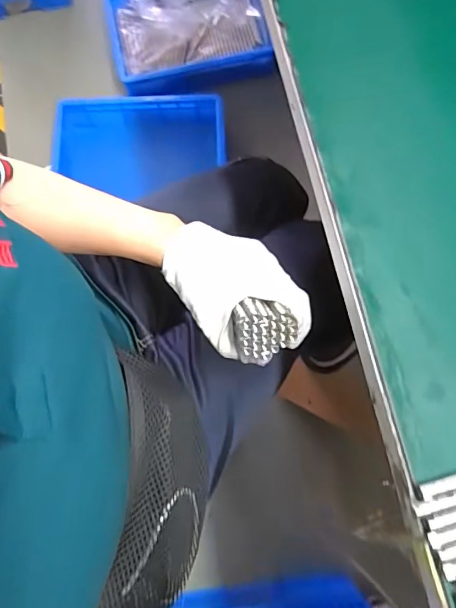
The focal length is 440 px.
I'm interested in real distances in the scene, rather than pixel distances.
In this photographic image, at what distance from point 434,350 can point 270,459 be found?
2.337ft

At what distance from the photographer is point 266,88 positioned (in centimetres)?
115.0

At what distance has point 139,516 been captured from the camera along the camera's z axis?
0.343 metres

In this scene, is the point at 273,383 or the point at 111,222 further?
the point at 273,383

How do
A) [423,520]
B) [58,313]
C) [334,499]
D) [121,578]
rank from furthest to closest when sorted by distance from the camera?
[334,499]
[121,578]
[423,520]
[58,313]

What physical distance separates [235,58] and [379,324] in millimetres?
956

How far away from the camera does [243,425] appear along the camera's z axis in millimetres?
485

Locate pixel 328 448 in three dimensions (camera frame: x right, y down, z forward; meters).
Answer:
(0.182, 0.262, 0.929)

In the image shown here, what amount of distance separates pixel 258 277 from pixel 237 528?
77.8 cm

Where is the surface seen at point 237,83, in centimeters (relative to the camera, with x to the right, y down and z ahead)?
(1.7, -61.5, 113.2)

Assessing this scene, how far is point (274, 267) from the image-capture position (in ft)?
1.191

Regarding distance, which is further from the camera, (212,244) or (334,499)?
(334,499)

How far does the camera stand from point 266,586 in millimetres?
944

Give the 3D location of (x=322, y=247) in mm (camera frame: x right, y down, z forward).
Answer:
(101, -71, 500)

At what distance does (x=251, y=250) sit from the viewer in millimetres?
375

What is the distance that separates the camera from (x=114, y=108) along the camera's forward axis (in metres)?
1.008

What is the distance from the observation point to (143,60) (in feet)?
3.391

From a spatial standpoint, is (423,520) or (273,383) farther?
(273,383)

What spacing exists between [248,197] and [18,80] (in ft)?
3.844

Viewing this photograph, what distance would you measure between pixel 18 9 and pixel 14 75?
221mm

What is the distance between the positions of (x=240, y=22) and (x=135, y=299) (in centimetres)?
89.6

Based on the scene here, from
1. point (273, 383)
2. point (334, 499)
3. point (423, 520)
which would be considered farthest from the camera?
point (334, 499)

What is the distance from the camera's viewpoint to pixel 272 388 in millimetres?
489
